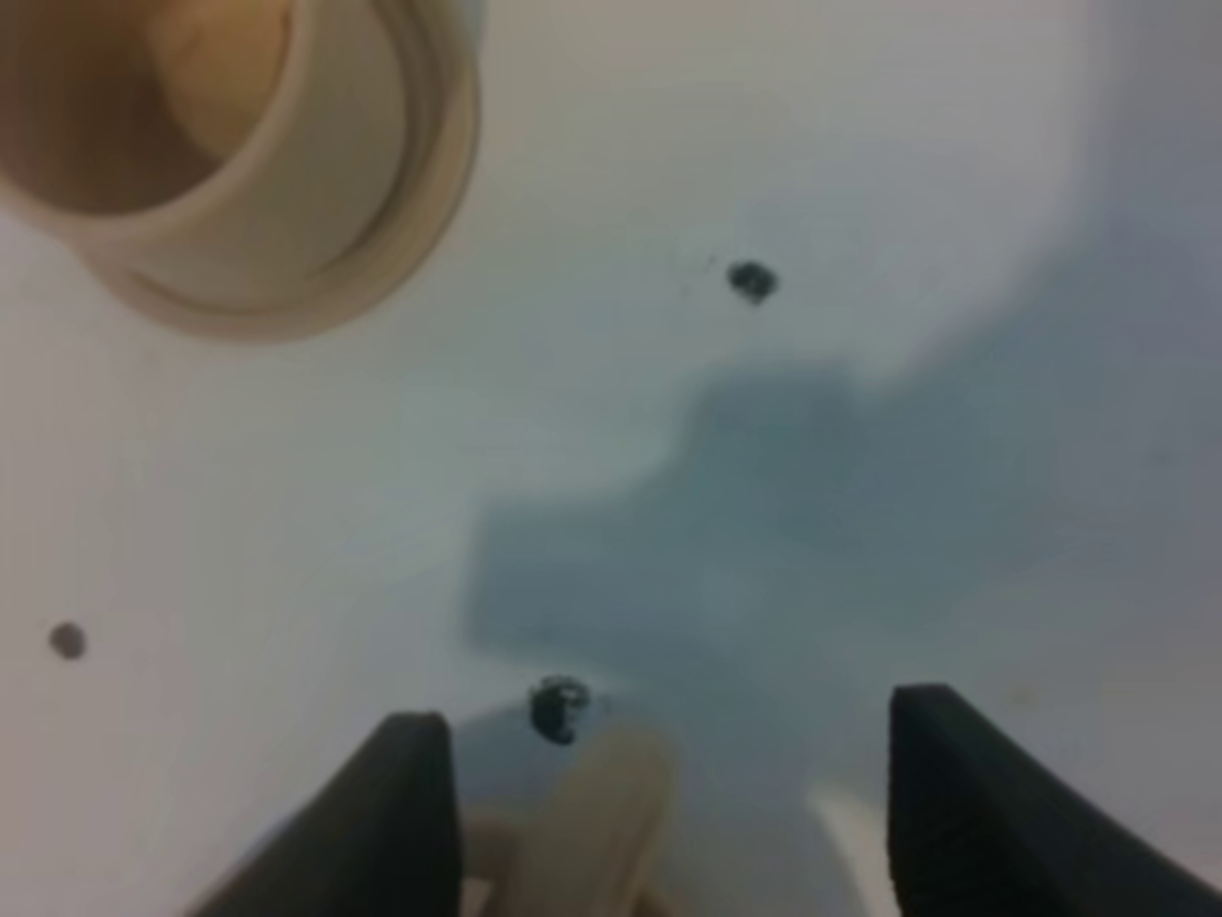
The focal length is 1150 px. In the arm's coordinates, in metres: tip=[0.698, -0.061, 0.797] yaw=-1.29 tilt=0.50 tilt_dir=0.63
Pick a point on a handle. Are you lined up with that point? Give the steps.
Handle: pixel (602, 805)
Where the gripper would land: (704, 693)
Offset right in the picture ≈ -0.015 m
Offset up in the picture ≈ -0.016 m
Picture right, in the arm's axes = (cos(yaw), sin(yaw)) = (cos(-1.29), sin(-1.29)) = (0.277, -0.961)
Picture up, in the arm's axes = (-sin(yaw), cos(yaw)) = (0.961, 0.277)
Move = offset right × picture right + offset up × picture up = -0.015 × (0.277, -0.961) + (-0.016) × (0.961, 0.277) = (-0.020, 0.010) m
Target = tip + move = (0.698, -0.061) + (-0.020, 0.010) = (0.678, -0.051) m
Distance to move = √((-0.020)² + 0.010²) = 0.022 m
Lined up (within 0.02 m)? 0.022 ≥ 0.02, so no
